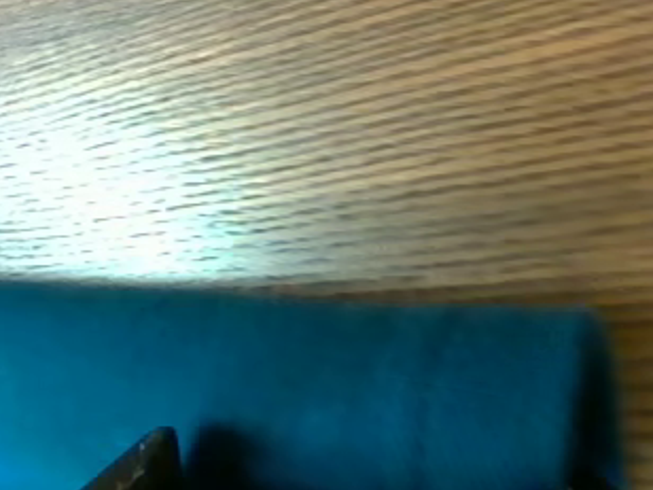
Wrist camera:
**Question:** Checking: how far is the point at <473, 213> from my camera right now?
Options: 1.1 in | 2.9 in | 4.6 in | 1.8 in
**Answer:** 4.6 in

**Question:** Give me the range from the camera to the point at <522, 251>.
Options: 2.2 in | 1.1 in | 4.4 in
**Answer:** 4.4 in

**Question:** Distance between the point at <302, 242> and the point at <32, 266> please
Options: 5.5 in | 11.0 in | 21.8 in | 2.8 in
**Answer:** 2.8 in

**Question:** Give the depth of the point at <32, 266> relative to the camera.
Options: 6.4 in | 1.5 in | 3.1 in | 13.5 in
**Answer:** 6.4 in

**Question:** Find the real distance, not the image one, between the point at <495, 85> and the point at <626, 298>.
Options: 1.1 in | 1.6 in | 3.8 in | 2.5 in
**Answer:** 1.6 in

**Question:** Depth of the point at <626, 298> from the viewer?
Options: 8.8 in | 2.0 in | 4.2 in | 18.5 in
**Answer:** 4.2 in

